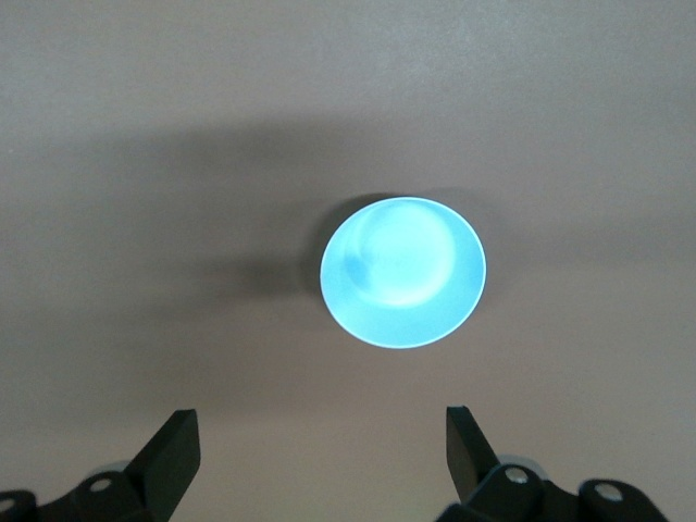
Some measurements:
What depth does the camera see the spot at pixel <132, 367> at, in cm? Estimated at 39.8 cm.
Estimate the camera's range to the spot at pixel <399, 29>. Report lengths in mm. The spot at pixel <399, 29> sits about 286 mm away.
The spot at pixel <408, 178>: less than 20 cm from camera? No.
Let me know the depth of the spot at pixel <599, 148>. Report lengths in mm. Approximately 313 mm.
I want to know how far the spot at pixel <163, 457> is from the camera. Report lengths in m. It's roughly 0.121 m from the lens.
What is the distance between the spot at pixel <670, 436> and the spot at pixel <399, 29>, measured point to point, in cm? I'd say 45.7 cm.
